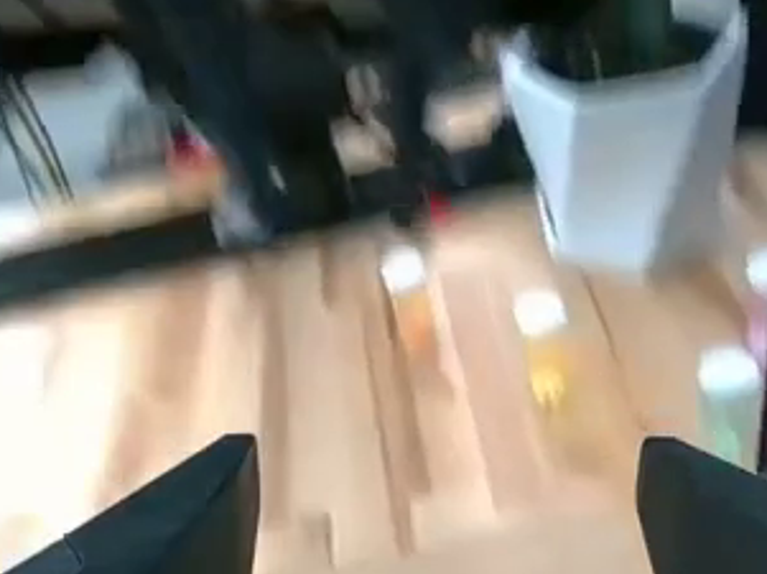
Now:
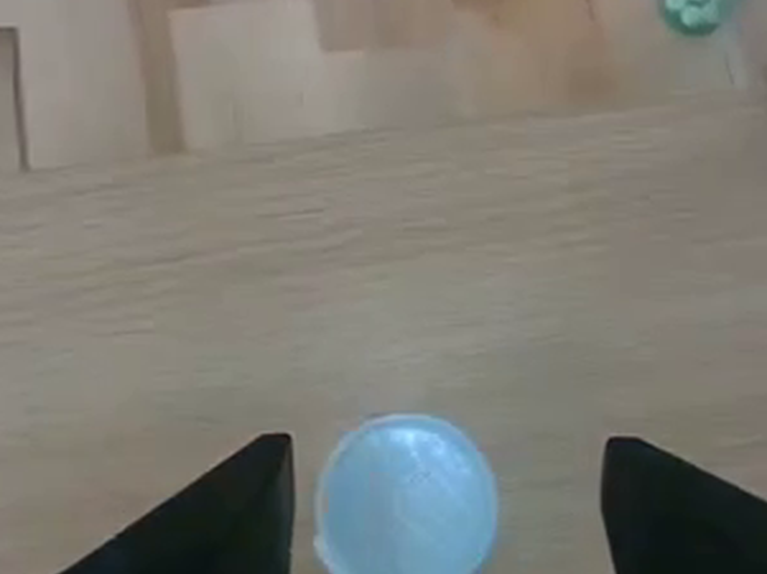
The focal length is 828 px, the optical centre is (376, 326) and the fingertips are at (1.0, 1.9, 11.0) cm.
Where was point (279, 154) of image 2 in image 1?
[466, 547]
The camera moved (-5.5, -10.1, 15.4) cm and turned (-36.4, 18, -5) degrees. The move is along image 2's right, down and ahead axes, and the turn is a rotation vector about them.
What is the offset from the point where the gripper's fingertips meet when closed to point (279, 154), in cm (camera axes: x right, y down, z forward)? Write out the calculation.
Same point in image 1: (466, 547)
Lens distortion: small
Without the rotation = (466, 547) rotated by (36.4, -18, 5) degrees = (196, -10)
Shift in y = -10 - 154 = -164 px
Pixels from centre = -10 - 326 = -336 px
Depth = (focal length * move down - pixels from centre * move ahead) / shift = (828 * (-10.1) - (-336) * 15.4) / (-164) = (-8362.8 - (-5174.4)) / (-164) = -3188.4 / (-164) = 19.4 cm
Right of the camera = (x - centre x) * depth / focal length = (279 - 376) * 19.4 / 828 = -2.3 cm
Down from the camera = (y - centre y) * depth / focal length = (154 - 326) * 19.4 / 828 = -4.0 cm
From the fingertips = (right, down, depth) - fingertips = (-2.3, -4.0, 19.4) - (1.0, 1.9, 11.0) = (-3.3, -5.9, 8.4) cm
Between the fingers? no
